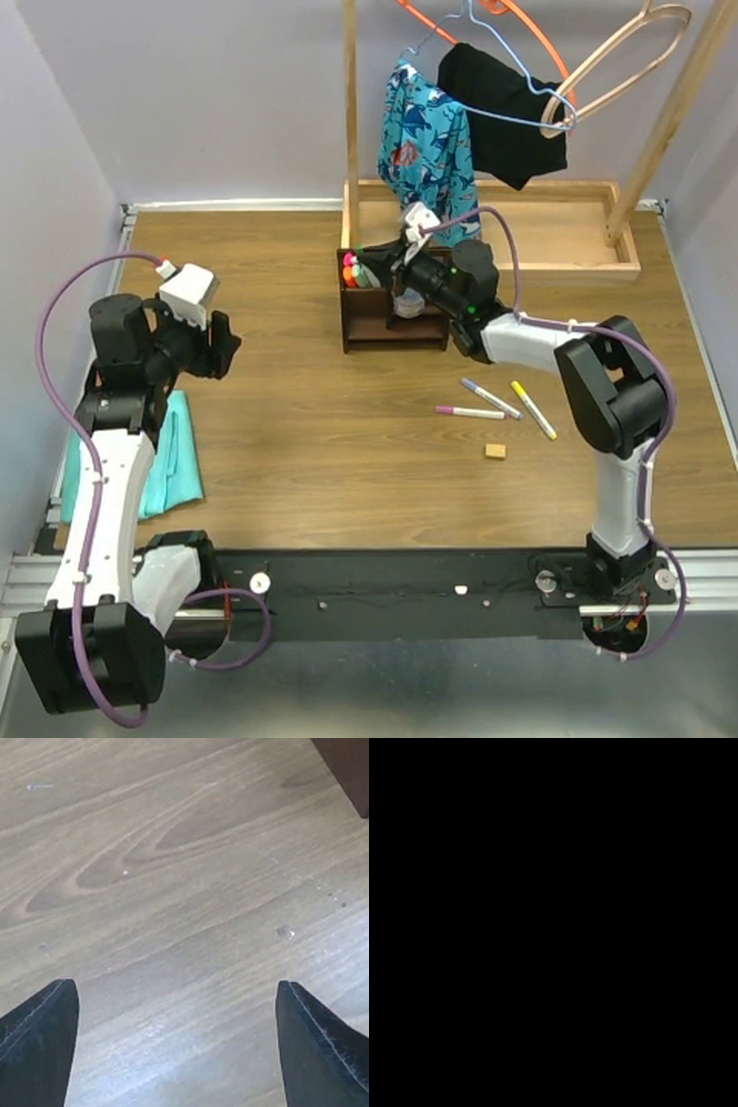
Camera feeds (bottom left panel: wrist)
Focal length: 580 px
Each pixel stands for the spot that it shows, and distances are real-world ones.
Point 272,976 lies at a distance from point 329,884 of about 0.071 metres.
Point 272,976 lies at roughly 0.356 metres from the camera.
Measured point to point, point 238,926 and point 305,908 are 0.044 metres apart.
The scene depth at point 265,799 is 0.392 metres.
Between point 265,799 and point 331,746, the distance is 0.055 metres.
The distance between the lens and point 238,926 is 0.366 metres.
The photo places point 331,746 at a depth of 0.379 metres.
